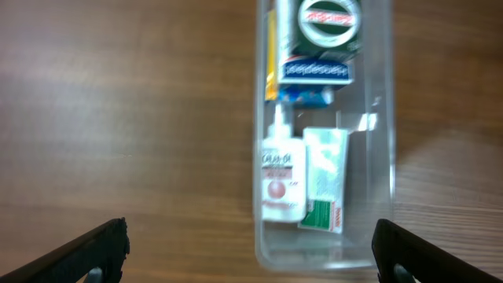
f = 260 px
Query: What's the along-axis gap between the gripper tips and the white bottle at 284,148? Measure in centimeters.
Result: 18.8
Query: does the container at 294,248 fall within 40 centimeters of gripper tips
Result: Yes
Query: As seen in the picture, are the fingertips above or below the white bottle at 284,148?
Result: Below
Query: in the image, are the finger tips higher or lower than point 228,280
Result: Higher
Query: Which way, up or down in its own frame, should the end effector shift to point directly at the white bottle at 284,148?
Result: down
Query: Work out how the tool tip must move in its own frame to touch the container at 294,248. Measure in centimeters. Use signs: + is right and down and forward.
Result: 5.4, 19.4, 16.2
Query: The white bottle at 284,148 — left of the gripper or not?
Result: No
